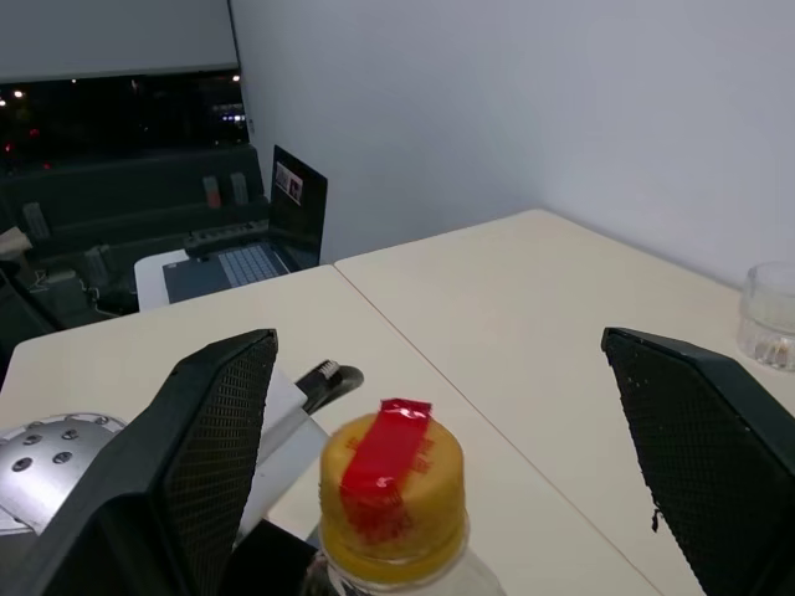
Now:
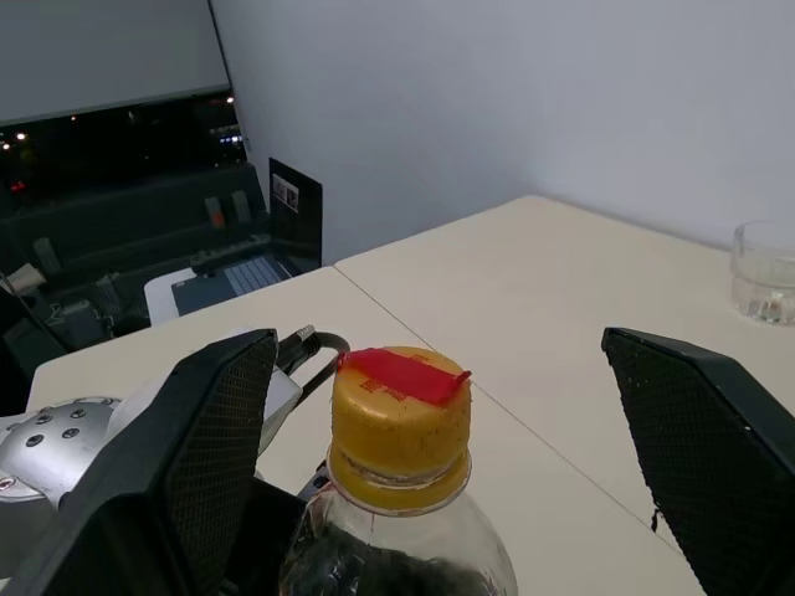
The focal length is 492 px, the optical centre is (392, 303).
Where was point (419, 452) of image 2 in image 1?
moved
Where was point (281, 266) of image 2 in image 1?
[277, 257]
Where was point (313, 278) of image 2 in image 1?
[312, 276]
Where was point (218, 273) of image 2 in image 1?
[211, 258]
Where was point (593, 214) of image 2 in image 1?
[600, 235]
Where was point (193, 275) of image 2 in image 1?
[186, 257]
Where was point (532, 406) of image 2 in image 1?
[531, 435]
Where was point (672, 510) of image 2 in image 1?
on the gripper
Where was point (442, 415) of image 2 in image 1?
moved
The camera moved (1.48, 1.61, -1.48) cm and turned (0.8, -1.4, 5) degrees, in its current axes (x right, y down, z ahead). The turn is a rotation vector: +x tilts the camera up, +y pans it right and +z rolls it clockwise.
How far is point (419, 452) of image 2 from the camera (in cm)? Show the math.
Match in image 1: it moved, so can't triangulate
Estimated depth ≈ 8.4 cm
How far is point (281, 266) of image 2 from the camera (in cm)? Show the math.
Match in image 1: (277, 257)
Lens distortion: small
Without the rotation = (277, 257) rotated by (-0.8, 1.4, -5) degrees = (286, 274)
Disparity in y = 274 - 266 = 8 px, too small to triangulate
Estimated depth ≈ 96.5 cm
